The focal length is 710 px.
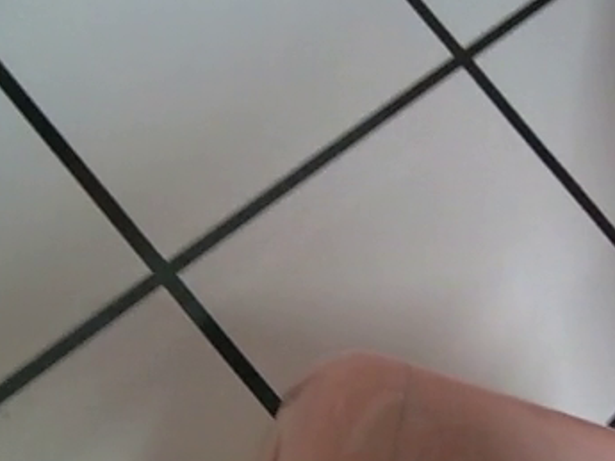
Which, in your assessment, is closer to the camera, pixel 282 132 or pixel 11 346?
pixel 11 346

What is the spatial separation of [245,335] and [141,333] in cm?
2.3

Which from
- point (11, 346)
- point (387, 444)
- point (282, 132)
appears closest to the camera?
point (387, 444)

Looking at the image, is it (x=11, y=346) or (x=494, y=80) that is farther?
(x=494, y=80)

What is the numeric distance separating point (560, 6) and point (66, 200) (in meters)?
0.15

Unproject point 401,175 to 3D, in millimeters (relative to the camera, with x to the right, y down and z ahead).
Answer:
(25, -14, 182)

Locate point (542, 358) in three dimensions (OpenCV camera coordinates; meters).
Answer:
(0.060, 0.033, 0.173)

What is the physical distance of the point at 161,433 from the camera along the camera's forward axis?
0.15 metres

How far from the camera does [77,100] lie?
0.17m

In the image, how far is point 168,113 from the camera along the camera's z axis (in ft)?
0.58

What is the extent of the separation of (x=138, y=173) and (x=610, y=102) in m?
0.13

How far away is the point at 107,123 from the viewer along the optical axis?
17.3cm

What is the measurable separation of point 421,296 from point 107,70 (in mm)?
93

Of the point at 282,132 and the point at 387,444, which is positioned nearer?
the point at 387,444

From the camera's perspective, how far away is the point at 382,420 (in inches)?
4.24

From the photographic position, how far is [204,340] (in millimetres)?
161

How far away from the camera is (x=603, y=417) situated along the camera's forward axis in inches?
6.71

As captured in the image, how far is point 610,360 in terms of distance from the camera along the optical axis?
17.5 cm

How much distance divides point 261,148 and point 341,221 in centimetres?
2.7

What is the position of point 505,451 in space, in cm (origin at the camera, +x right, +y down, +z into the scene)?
(3.2, 3.6, 11.0)

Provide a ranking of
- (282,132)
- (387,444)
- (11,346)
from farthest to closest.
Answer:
(282,132) > (11,346) > (387,444)

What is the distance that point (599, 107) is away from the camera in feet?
0.65

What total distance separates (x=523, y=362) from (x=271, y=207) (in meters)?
0.07
